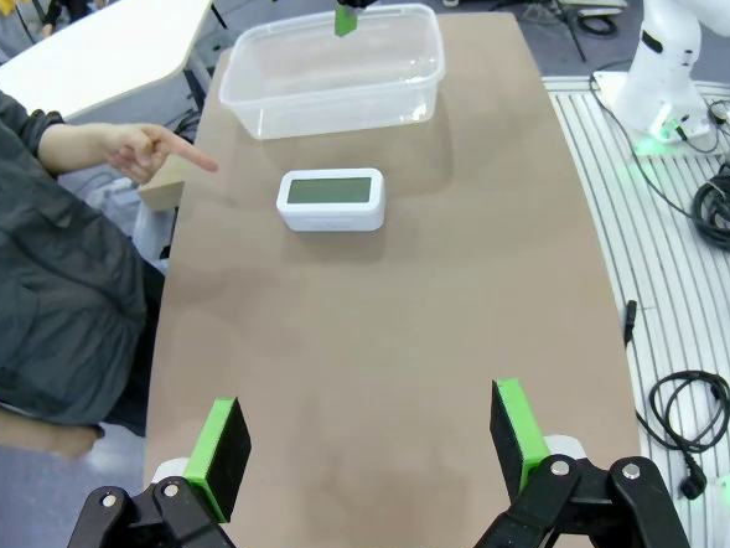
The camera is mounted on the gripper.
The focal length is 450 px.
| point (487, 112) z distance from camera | 0.652 meters. |
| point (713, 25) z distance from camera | 0.455 meters. |
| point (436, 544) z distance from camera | 0.413 meters. |
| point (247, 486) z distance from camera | 0.468 meters. |
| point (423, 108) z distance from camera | 0.621 meters. |
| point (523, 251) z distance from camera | 0.544 meters. |
